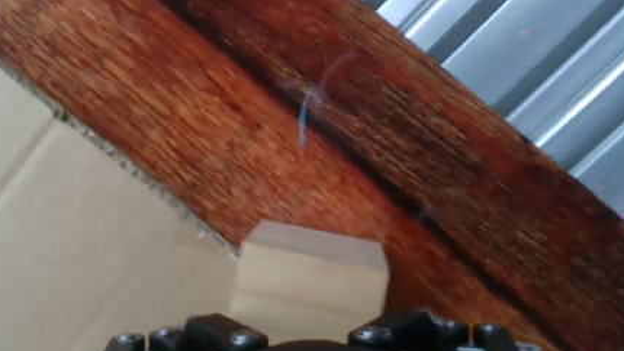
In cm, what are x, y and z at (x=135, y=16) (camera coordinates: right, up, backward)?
(-8.6, 7.8, -31.9)

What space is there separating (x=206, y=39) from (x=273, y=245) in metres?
0.111

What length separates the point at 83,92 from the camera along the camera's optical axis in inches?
12.89

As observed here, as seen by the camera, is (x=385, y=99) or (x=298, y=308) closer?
(x=298, y=308)

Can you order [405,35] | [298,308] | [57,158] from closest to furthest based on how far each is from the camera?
1. [298,308]
2. [405,35]
3. [57,158]

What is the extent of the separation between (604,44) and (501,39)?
4.6 centimetres

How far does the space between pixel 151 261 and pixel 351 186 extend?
10.7cm

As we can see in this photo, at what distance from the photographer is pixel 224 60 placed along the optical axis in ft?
1.040

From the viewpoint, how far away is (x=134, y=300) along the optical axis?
1.103ft

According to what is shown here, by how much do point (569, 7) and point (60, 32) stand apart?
0.244 metres

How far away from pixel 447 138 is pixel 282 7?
0.101 meters

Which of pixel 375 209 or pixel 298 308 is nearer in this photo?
pixel 298 308

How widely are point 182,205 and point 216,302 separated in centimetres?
5.1

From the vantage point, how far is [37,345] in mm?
345

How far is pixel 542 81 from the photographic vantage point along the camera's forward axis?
0.993 ft

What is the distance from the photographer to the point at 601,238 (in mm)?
310

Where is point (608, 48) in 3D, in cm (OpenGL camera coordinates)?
(13.6, 5.8, -29.7)

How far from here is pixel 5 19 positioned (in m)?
0.326

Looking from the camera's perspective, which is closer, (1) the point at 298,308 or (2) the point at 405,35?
(1) the point at 298,308

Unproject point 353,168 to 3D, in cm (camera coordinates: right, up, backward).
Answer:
(2.0, 0.3, -31.8)

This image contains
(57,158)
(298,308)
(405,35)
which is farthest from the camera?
(57,158)

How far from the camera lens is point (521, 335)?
321 millimetres

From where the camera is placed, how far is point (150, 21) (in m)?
0.318
